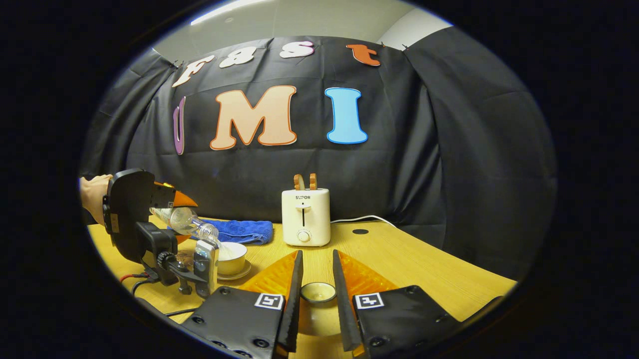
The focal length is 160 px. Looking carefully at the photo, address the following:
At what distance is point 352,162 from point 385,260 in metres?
0.42

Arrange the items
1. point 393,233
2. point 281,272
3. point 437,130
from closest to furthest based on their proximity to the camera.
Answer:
point 281,272 < point 393,233 < point 437,130

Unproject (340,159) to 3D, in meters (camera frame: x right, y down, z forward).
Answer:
(0.079, -0.107, 0.601)

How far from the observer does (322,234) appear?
0.38 m

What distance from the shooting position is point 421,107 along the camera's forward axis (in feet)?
1.86

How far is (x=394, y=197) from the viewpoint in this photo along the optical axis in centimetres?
60.9

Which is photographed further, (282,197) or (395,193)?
(395,193)

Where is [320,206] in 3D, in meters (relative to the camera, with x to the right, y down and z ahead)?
(0.001, 0.064, 0.382)

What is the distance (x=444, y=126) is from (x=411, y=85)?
0.31 meters

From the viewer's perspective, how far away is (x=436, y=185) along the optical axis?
0.55m

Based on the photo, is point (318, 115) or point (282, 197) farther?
point (318, 115)

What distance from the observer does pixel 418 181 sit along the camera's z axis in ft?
1.91

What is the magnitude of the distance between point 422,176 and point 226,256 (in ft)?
2.35

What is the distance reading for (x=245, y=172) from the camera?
1.914 feet

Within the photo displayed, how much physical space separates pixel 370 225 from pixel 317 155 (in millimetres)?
372

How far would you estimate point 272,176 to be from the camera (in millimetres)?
595

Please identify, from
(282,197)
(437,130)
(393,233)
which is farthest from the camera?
(437,130)

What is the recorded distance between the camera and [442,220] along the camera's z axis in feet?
1.74

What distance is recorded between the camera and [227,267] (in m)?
0.19

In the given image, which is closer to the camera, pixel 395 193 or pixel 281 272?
pixel 281 272

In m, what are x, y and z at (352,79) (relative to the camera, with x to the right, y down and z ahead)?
(0.154, -0.564, 0.594)

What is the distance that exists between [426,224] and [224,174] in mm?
914

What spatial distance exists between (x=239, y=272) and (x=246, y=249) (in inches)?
2.04
